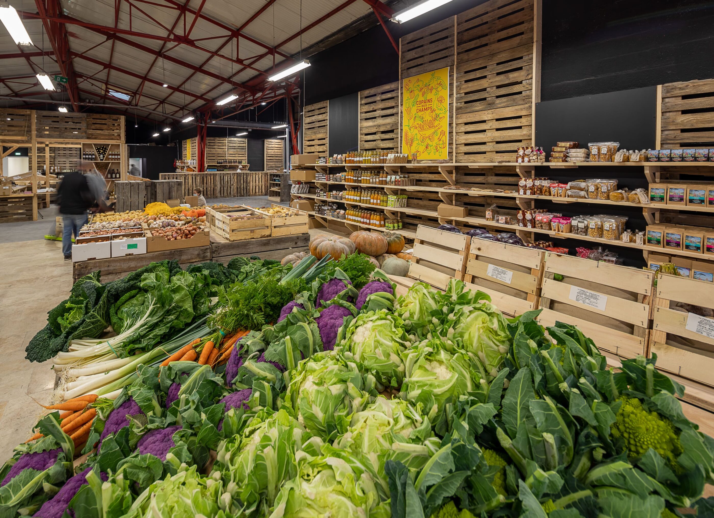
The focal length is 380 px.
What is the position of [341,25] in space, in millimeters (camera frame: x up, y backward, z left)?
(5295, -8672, 350)

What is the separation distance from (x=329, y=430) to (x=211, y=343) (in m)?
1.05

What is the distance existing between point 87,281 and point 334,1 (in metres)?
7.50

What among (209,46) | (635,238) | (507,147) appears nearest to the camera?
(635,238)

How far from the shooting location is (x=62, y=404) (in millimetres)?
1774

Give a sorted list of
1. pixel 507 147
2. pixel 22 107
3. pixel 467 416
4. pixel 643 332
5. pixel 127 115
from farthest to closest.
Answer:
pixel 127 115 → pixel 22 107 → pixel 507 147 → pixel 643 332 → pixel 467 416

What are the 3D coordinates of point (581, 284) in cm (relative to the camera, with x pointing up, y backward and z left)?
(-14, -203, -119)

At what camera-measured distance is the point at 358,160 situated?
8.19m

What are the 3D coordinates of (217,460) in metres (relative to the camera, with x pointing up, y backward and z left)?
(-0.54, -1.02, 0.37)

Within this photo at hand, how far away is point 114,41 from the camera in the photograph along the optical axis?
40.5ft

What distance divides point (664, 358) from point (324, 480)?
1.72 metres

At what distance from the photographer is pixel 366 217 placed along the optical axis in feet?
26.3

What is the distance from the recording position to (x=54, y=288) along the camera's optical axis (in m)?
5.35

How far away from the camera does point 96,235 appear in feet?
13.6

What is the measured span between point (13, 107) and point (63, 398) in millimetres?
27859

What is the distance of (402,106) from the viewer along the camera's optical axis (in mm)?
7516

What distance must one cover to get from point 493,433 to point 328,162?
9047mm

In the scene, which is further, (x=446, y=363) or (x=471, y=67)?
(x=471, y=67)

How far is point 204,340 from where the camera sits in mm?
1993

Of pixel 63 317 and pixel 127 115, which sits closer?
pixel 63 317

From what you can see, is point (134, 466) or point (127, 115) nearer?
point (134, 466)

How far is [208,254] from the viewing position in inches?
183

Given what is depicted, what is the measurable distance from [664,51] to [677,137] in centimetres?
100
